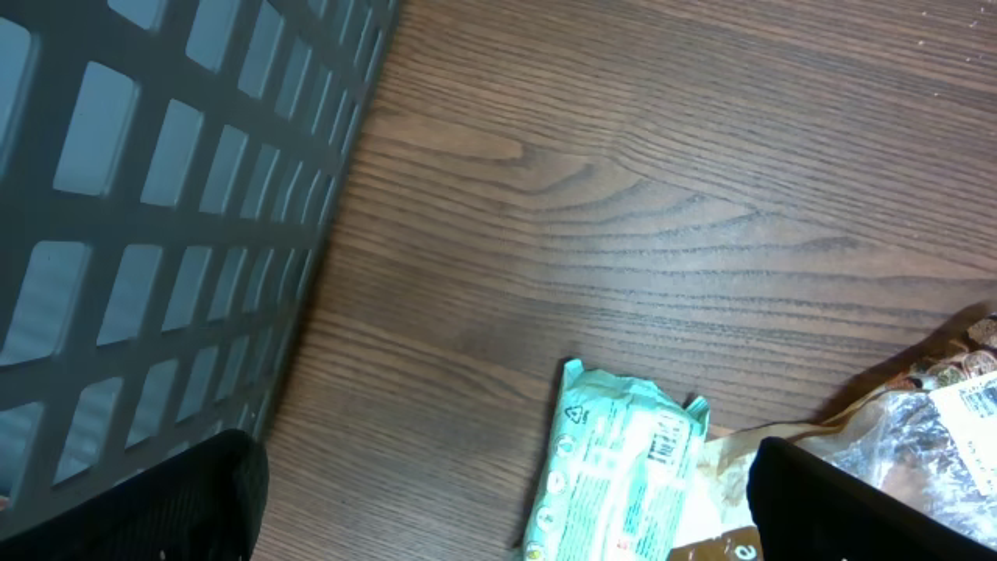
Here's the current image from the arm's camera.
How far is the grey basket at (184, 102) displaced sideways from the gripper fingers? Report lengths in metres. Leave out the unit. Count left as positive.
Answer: 0.075
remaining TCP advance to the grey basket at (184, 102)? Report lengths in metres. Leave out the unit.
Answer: 0.056
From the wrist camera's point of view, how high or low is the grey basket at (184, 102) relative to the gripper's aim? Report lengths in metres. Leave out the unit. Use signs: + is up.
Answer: 0.058
